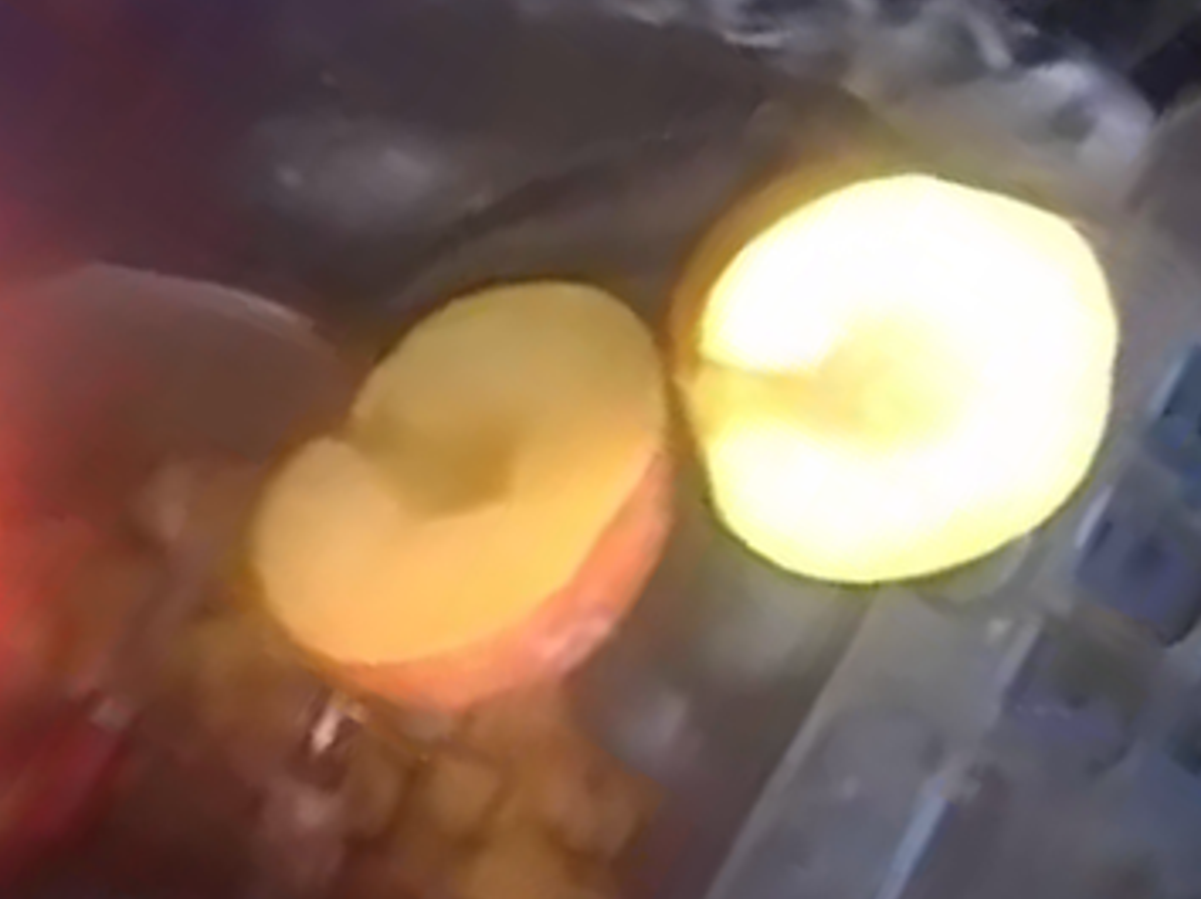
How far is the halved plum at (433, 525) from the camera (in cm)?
29.8
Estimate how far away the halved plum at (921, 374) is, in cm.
29.1
